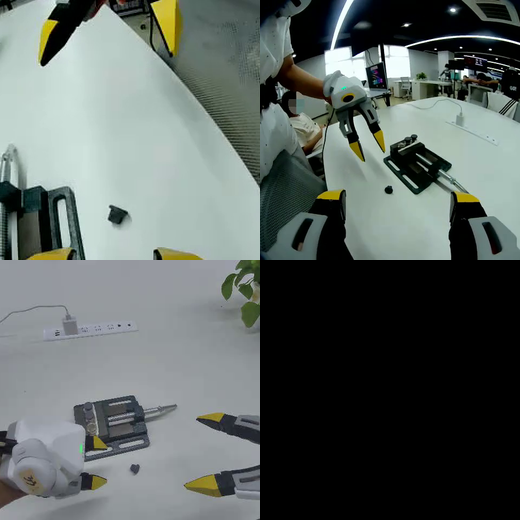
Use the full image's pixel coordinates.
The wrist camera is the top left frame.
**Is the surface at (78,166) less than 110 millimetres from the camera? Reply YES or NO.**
NO

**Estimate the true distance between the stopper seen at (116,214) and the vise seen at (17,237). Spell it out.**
Ninety-six millimetres

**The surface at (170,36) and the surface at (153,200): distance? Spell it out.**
One hundred forty-eight millimetres

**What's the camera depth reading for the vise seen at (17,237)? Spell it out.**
One hundred seventy millimetres

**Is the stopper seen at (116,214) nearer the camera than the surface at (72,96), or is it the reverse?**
The stopper seen at (116,214)

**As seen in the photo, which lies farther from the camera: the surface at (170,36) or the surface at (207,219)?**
The surface at (207,219)

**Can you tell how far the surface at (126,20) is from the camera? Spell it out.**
Two thousand six hundred seventy-seven millimetres

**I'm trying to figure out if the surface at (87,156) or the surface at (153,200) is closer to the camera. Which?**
The surface at (153,200)

